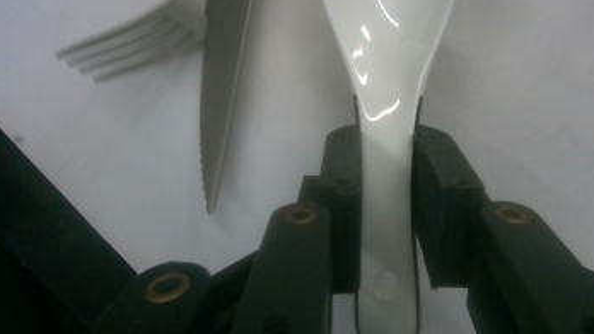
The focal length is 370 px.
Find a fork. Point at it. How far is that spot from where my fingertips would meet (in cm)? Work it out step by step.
Where the fingertips would meet: pixel (382, 151), depth: about 11.2 cm
Fork: pixel (140, 43), depth: about 13.9 cm
Ahead = object depth - fingertip depth = 13.9 - 11.2 = 2.7 cm
Right of the fingertips: about -8.9 cm
Down from the fingertips: about -3.9 cm
Straight-line distance = sqrt(ahead^2 + right^2 + down^2) = sqrt(2.7^2 + (-8.9)^2 + (-3.9)^2) = 10.1 cm
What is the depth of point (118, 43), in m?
0.14
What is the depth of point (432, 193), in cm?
6.8
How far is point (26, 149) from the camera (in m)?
0.13
